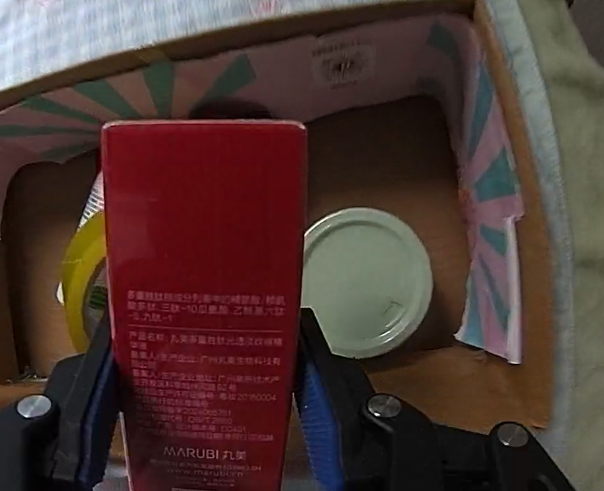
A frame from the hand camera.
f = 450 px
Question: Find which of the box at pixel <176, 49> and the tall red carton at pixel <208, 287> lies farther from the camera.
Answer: the box

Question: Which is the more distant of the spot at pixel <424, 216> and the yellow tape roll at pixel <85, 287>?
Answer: the spot at pixel <424, 216>

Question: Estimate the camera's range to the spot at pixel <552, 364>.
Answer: about 13.6 centimetres

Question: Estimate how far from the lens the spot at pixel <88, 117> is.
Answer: about 20.7 centimetres

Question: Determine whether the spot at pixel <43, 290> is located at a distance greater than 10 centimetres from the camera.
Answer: yes

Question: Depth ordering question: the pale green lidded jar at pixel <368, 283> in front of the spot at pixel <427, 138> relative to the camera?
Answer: yes

